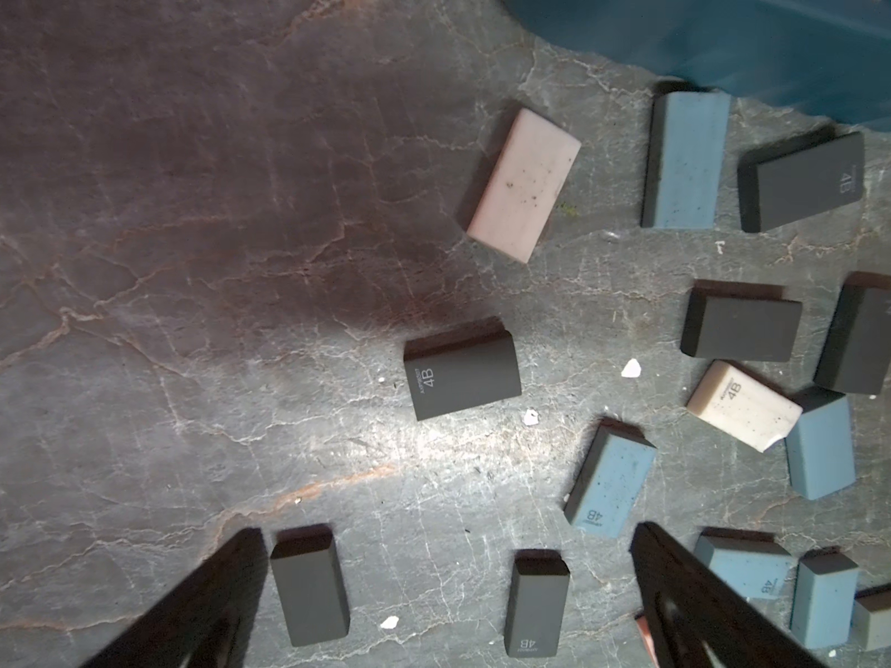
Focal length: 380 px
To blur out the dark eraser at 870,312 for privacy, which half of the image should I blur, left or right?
right

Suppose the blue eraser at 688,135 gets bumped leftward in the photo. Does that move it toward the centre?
yes

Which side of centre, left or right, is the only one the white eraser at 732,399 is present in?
right

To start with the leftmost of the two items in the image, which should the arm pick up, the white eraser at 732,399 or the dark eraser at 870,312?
the white eraser

